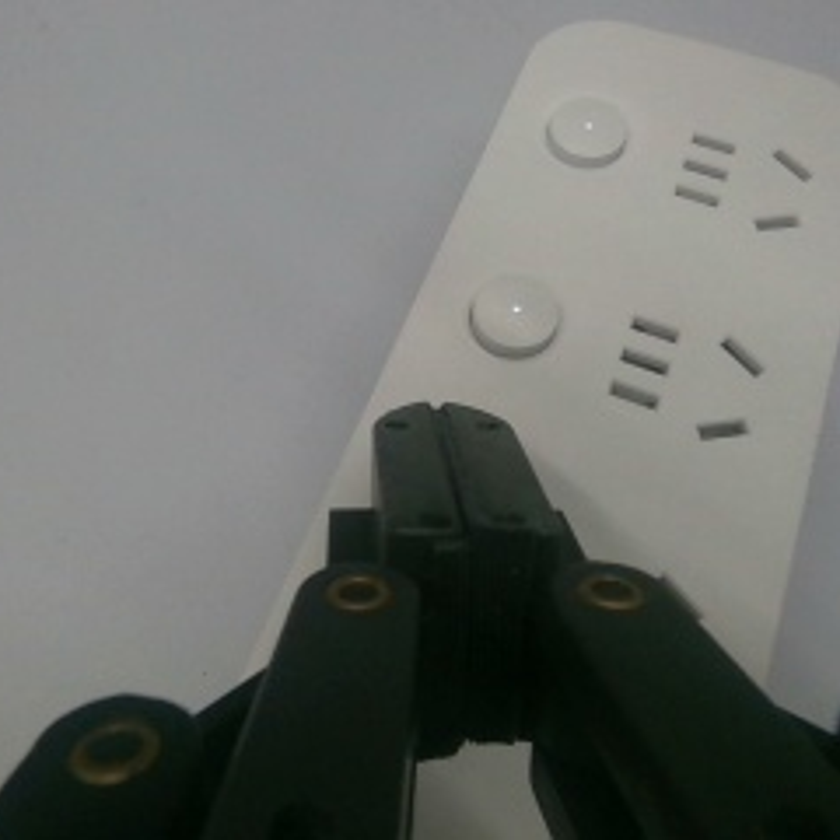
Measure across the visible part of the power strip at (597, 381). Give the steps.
Physical size ≈ 6.6 cm
Opposite edges: (400, 339), (817, 429)
Size in pixels = √((817 − 400)² + (429 − 339)²) = 427 px
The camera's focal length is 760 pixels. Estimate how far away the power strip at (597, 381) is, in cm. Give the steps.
Distance = focal length × physical size ÷ size in pixels = 760 × 6.6 ÷ 427 = 11.7 cm
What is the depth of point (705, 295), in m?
0.125
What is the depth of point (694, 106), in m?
0.141
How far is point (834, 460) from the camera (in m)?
0.147
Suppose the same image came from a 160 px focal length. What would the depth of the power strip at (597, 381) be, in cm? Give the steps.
Distance = focal length × physical size ÷ size in pixels = 160 × 6.6 ÷ 427 = 2.5 cm
